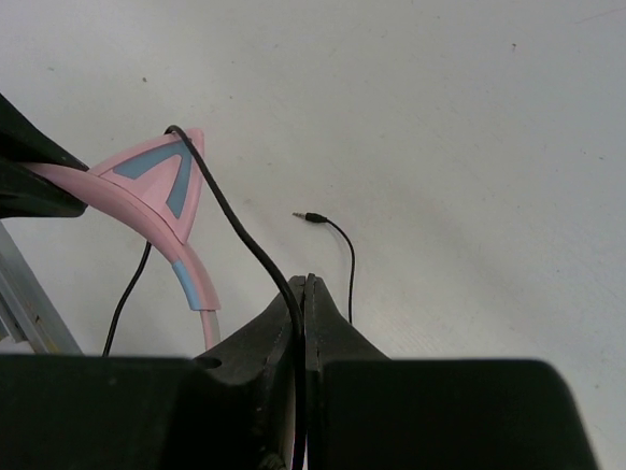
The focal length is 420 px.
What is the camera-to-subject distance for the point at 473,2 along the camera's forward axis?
0.470 meters

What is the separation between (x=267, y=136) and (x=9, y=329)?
0.309 metres

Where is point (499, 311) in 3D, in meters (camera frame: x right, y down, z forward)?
(0.161, 0.066, 0.358)

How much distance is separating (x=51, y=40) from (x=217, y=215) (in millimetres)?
326

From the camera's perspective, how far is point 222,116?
453 millimetres

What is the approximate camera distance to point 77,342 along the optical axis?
387 mm

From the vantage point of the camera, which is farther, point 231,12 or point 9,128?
point 231,12

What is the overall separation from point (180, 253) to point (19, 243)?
34.7 cm

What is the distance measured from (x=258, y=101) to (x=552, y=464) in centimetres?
46.0

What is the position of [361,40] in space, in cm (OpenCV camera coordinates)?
(5.5, -21.7, 46.8)

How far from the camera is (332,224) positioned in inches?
15.45

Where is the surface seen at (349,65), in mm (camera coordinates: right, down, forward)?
(39, -185, 459)

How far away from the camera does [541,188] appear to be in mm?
390

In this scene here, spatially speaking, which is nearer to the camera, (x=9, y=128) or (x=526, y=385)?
(x=526, y=385)

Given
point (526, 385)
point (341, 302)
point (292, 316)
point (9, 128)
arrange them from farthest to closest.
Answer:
point (341, 302) → point (9, 128) → point (292, 316) → point (526, 385)

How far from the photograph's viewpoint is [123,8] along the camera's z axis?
51.9 centimetres

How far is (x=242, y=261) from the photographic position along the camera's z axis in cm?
39.7

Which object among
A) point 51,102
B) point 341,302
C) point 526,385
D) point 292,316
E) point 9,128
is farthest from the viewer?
point 51,102

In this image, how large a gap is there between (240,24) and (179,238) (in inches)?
15.75

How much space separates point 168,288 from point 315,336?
33.5cm

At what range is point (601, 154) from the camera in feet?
1.298

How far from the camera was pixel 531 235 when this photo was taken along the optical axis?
14.84 inches
